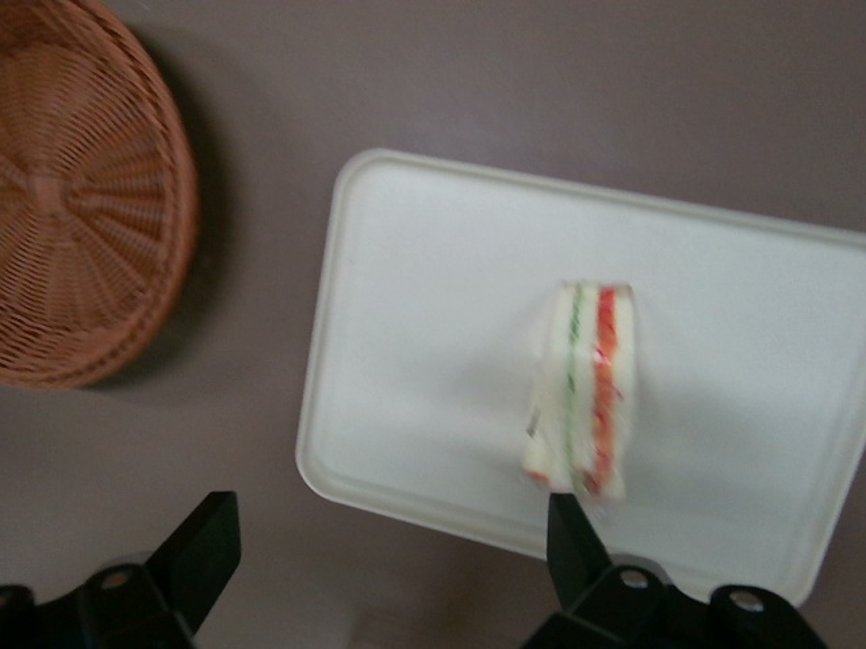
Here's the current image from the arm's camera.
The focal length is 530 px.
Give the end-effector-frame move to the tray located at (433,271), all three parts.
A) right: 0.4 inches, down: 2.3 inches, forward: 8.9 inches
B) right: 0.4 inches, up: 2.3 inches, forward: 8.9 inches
B
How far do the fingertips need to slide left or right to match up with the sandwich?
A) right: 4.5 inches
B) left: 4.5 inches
A
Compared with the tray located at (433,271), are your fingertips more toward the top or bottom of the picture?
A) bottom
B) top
A
